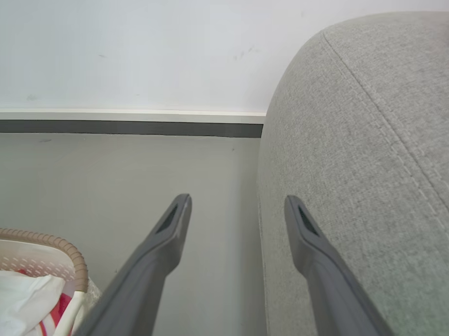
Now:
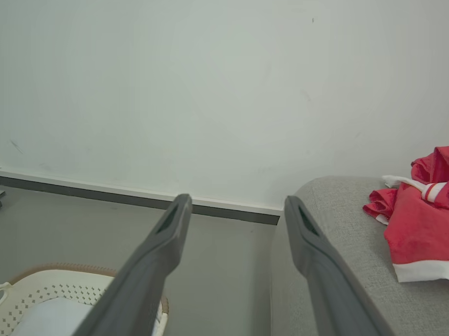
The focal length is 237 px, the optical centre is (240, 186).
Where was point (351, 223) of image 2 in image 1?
[439, 72]
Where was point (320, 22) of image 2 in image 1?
out of view
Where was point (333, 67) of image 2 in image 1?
out of view
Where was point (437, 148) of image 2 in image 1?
out of view
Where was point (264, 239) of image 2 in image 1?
[251, 158]
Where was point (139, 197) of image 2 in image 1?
[74, 120]
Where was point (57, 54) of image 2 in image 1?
out of view
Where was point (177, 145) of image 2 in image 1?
[97, 24]
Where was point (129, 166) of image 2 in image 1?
[41, 74]
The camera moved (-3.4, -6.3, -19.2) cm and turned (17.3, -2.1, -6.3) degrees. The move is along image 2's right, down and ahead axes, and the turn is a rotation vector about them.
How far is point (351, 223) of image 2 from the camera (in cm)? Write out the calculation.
Same point in image 1: (439, 72)
Lens distortion: too large to triangulate
Estimated depth ≈ 32.5 cm
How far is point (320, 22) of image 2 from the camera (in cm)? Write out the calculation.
Same point in image 1: out of view, so can't triangulate
Estimated depth ≈ 50.6 cm
